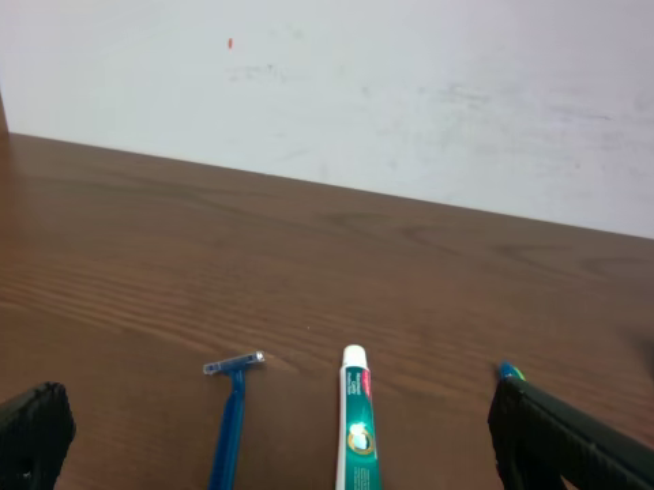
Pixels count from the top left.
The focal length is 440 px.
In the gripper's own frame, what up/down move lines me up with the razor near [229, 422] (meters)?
It's 0.151 meters down.

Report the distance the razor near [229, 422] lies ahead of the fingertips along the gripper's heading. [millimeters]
130 millimeters ahead.

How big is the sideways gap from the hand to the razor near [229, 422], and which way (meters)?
Maybe 0.025 meters to the left.

